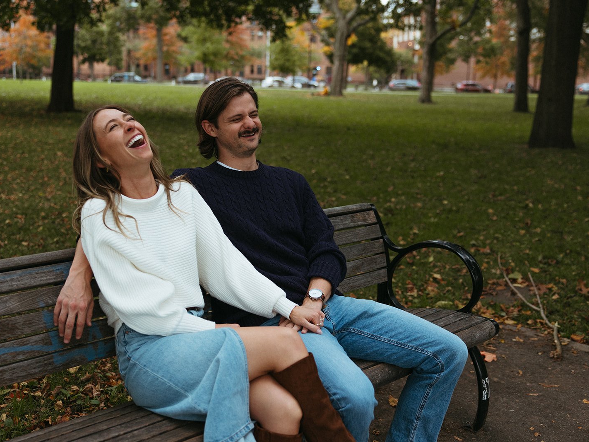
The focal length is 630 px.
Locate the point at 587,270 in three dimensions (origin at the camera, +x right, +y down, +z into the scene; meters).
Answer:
(2.79, 0.47, 6.05)

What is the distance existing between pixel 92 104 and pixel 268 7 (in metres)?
7.12

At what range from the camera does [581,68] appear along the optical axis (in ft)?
156

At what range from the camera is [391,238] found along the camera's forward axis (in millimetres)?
6759

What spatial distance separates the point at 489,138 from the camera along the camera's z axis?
14.9 metres

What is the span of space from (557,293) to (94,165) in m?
4.40

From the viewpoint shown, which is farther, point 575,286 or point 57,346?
point 575,286

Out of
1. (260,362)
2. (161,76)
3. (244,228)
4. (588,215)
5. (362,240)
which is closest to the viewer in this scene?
(260,362)

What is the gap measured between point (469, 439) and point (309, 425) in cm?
150

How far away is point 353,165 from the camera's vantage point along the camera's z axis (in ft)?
35.5

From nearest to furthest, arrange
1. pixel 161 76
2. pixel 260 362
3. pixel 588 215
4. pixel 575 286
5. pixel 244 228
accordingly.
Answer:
pixel 260 362, pixel 244 228, pixel 575 286, pixel 588 215, pixel 161 76

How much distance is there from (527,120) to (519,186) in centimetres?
1159

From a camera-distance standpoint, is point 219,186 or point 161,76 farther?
point 161,76

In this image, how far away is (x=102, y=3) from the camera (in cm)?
1674

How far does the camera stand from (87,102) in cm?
2120

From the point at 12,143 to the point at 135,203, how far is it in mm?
10094

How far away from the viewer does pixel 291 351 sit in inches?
93.0

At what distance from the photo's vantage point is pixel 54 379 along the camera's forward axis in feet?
12.5

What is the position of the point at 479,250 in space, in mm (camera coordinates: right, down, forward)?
(1918, 305, 6594)

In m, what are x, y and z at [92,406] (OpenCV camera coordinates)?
(-1.14, 1.05, 3.57)

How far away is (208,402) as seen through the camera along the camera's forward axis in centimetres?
220

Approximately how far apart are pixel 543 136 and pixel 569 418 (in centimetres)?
1047
